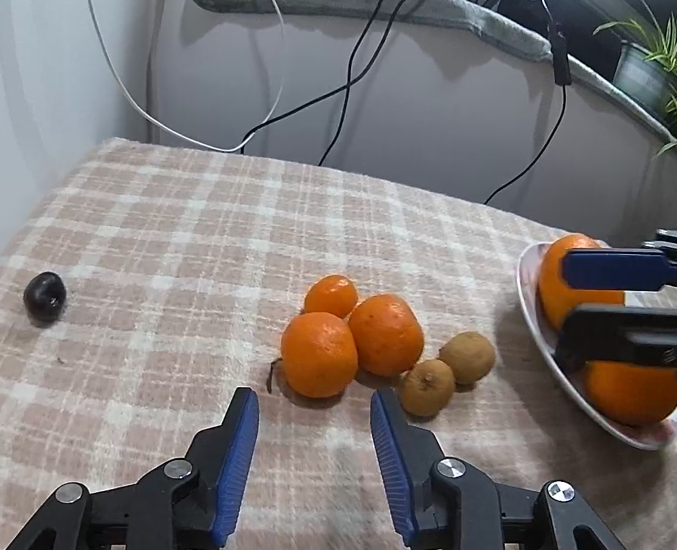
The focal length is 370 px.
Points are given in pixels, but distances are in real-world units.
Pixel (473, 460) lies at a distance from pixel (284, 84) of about 42.2 cm.
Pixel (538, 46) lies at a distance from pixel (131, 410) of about 53.7 cm.
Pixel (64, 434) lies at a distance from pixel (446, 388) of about 16.9 cm.
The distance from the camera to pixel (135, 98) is 35.6 cm.
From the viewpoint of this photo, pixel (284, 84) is 40.5 cm away.
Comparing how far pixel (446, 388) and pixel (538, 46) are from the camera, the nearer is pixel (446, 388).
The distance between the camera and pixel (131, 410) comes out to 13.1 cm.
